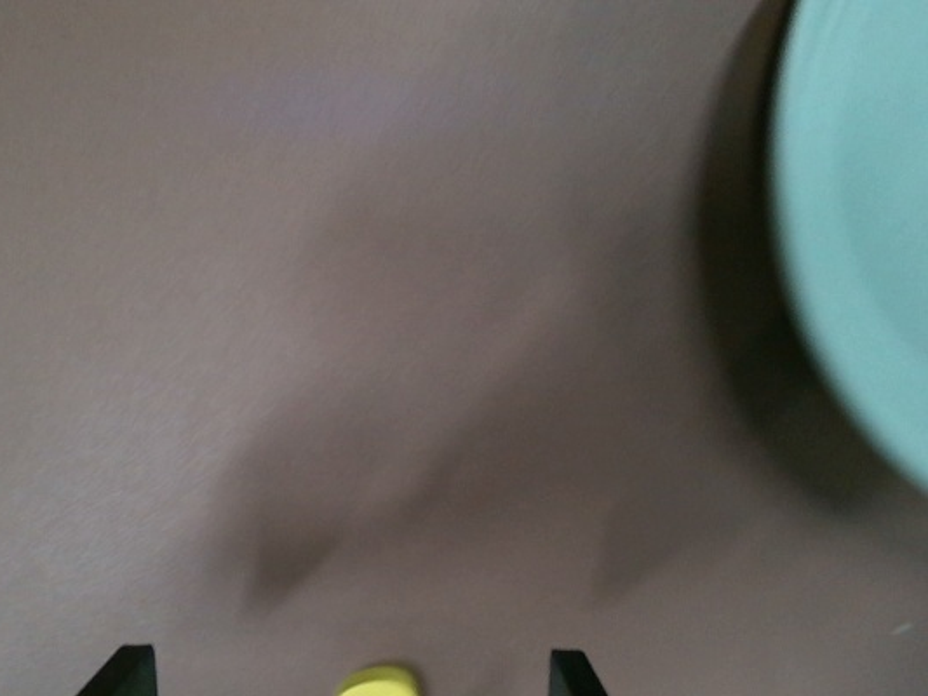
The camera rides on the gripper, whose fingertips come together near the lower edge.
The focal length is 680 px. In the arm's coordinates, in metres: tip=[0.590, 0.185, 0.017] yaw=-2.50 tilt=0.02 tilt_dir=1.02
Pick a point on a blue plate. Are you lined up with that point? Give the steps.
Blue plate: pixel (864, 100)
Where the gripper would land: (364, 624)
Gap right in the picture ≈ 0.123 m
Gap up in the picture ≈ 0.135 m
Picture right, in the arm's axes = (cos(yaw), sin(yaw)) = (cos(-2.50), sin(-2.50)) = (-0.801, -0.598)
Picture up, in the arm's axes = (-sin(yaw), cos(yaw)) = (0.598, -0.801)
Move = gap right × picture right + gap up × picture up = 0.123 × (-0.801, -0.598) + 0.135 × (0.598, -0.801) = (-0.018, -0.182) m
New position = tip + move = (0.590, 0.185) + (-0.018, -0.182) = (0.572, 0.003) m
Length of the move = √((-0.018)² + (-0.182)²) = 0.183 m
Lined up (within 0.02 m)? 0.183 ≥ 0.02, so no
